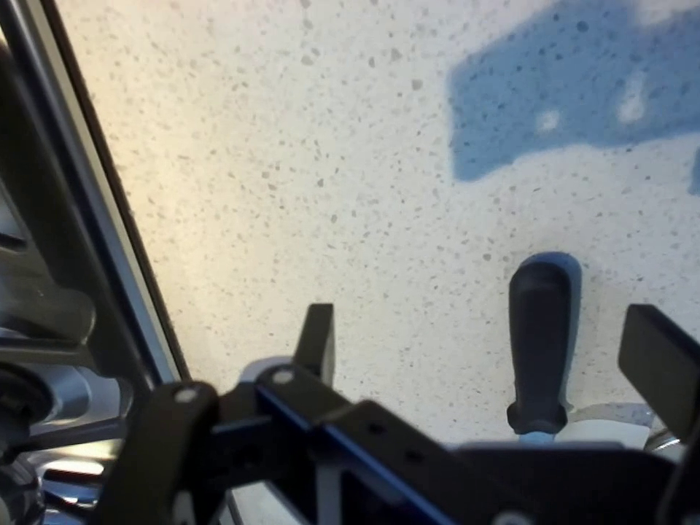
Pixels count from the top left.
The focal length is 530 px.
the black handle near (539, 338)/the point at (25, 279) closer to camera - the black handle near (539, 338)
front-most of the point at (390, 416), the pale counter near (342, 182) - the point at (390, 416)
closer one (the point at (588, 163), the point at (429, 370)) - the point at (588, 163)
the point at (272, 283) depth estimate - 28.4 centimetres
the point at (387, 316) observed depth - 29.0 centimetres
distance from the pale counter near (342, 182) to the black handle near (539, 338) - 12.5 centimetres
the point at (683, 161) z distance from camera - 21.5 centimetres
